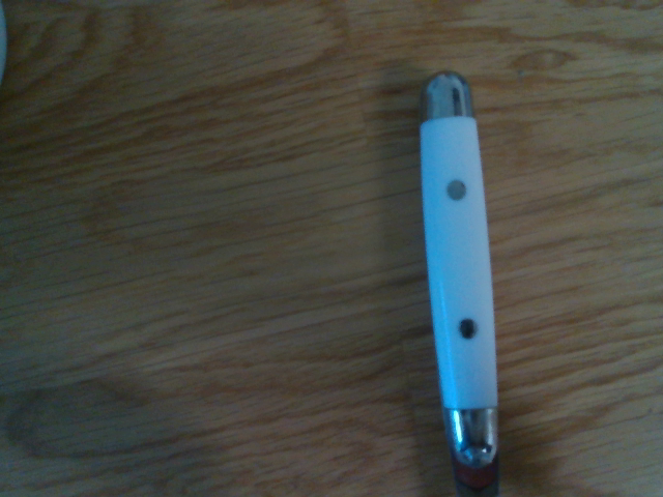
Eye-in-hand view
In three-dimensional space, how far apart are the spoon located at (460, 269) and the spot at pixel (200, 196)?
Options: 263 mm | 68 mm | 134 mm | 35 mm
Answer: 68 mm
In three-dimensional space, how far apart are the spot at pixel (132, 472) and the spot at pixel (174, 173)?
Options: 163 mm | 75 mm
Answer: 75 mm
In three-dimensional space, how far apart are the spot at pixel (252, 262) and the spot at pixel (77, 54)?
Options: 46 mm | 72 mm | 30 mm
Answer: 72 mm
